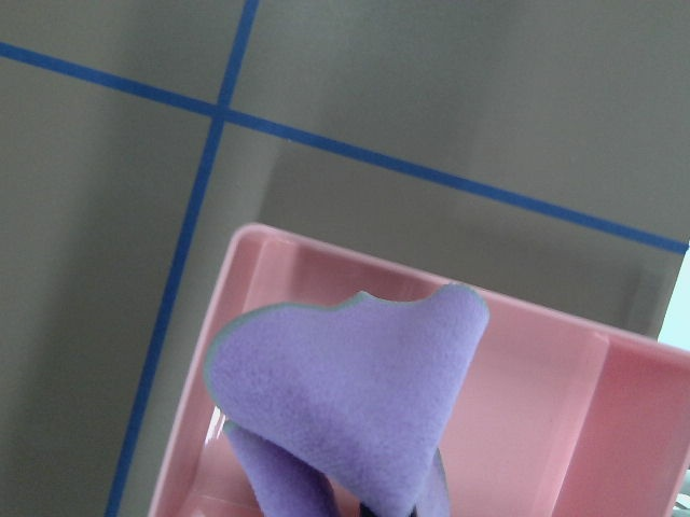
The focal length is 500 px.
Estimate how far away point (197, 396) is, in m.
0.33
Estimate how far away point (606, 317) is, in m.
0.42
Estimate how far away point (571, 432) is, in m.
0.42
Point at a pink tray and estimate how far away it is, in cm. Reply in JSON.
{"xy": [540, 365], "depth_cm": 41.8}
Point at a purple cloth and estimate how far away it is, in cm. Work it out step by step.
Location: (355, 389)
Endpoints: (214, 400), (456, 400)
Size in the image = 456 - 214 = 242 px
Real size ~ 8.6 cm
Depth = focal length * real size / size in the image = 500 * 8.6 / 242 = 17.8 cm
